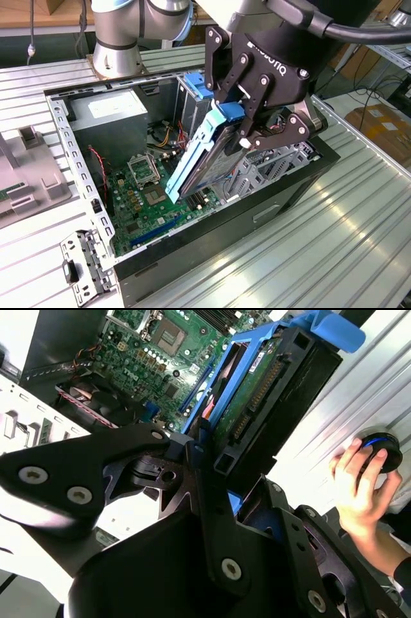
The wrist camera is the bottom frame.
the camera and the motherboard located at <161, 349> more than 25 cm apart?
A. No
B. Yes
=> B.
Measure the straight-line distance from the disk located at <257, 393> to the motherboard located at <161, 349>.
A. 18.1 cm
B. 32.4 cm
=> B.
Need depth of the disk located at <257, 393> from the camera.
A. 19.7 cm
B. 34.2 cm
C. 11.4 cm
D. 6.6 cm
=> C.
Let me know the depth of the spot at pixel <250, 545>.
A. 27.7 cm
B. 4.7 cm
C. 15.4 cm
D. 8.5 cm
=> D.
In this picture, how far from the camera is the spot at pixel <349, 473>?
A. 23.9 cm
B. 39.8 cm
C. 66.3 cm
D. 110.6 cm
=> B.
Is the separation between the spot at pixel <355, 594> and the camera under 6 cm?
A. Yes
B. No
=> B.
